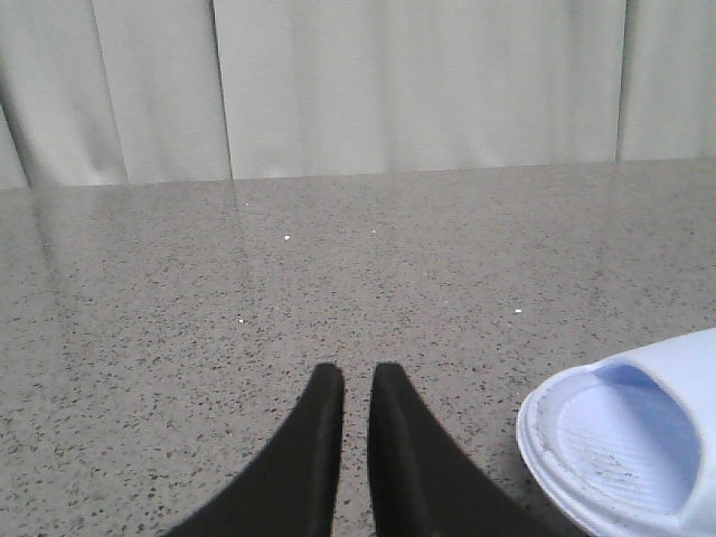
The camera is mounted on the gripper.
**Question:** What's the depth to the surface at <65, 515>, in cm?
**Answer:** approximately 20.4 cm

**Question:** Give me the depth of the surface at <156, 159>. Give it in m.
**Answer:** approximately 0.610 m

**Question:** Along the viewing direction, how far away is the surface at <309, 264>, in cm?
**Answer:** approximately 40.0 cm

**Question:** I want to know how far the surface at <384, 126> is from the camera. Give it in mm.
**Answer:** approximately 607 mm

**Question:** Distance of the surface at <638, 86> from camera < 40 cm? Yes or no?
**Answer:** no

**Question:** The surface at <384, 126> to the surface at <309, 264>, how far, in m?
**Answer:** approximately 0.261 m

